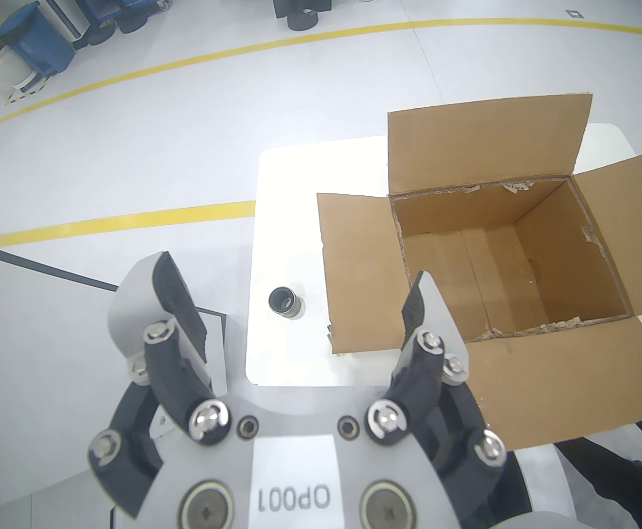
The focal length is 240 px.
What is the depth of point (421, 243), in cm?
51.4
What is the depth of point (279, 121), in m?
1.52
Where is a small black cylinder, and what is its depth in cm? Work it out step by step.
Pixel: (285, 302)
Edges: (275, 312), (294, 293)
Apparent size = sqrt((294 - 275)**2 + (312 - 293)**2) = 27 px
Actual size ~ 4.8 cm
Depth = focal length * actual size / apparent size = 240 * 4.8 / 27 = 42.7 cm
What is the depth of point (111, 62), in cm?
207.2
